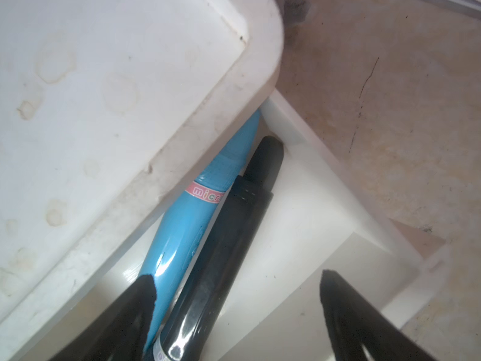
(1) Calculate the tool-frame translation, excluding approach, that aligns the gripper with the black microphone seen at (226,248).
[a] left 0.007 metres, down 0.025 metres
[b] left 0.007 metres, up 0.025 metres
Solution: [a] left 0.007 metres, down 0.025 metres
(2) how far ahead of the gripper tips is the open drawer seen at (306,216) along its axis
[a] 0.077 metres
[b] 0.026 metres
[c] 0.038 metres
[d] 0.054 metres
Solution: [a] 0.077 metres
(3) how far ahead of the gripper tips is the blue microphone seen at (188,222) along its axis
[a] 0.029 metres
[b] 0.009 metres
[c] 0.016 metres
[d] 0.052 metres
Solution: [d] 0.052 metres
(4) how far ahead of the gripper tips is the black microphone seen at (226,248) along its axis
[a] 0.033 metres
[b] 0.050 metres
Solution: [b] 0.050 metres
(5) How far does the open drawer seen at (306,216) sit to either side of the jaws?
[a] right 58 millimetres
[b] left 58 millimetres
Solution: [a] right 58 millimetres
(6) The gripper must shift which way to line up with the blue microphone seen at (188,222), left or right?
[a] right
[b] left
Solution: [b] left
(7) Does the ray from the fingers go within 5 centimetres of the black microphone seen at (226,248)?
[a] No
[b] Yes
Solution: [b] Yes
